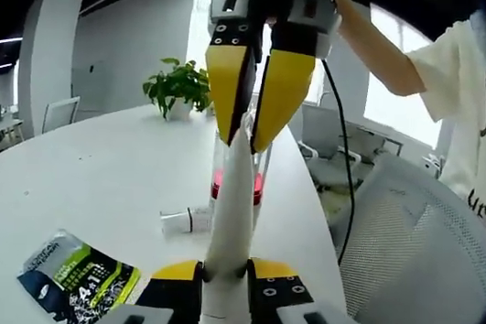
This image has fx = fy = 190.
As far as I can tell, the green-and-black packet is 0.149 m from the camera.
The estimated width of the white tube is 0.016 m.
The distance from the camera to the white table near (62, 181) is 0.325 m.
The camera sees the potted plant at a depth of 0.851 m.
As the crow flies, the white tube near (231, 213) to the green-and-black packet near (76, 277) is 0.212 m.
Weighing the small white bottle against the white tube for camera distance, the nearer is the white tube.
